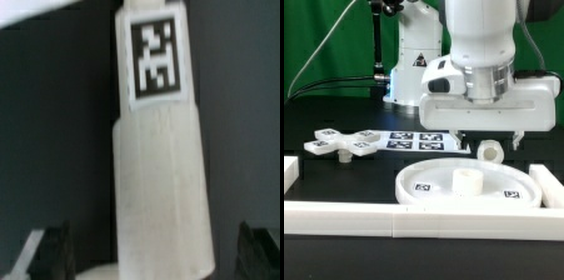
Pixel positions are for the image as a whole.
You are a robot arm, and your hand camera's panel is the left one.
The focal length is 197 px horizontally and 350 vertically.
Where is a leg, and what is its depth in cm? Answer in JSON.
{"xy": [156, 150], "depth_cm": 7.5}
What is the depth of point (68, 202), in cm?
11.3
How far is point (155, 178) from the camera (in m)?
0.074
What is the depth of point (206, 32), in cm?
12.4
